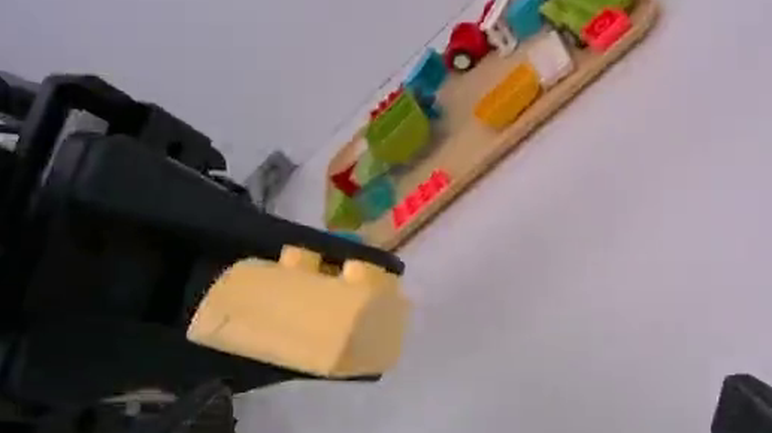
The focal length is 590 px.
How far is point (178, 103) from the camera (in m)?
0.78
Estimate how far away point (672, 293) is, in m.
0.30
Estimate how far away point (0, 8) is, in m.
0.68
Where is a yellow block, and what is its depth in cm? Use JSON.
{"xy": [294, 315], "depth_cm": 11.4}
